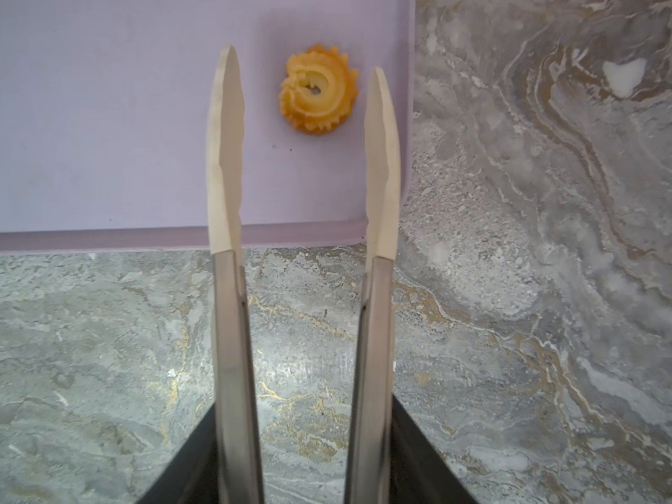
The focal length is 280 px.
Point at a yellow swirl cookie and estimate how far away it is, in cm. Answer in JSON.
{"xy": [317, 69], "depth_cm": 14.4}
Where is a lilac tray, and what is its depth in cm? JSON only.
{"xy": [65, 90], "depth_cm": 15.7}
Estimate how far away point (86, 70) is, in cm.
15.5
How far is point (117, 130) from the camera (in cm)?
16.0
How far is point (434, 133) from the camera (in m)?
0.156
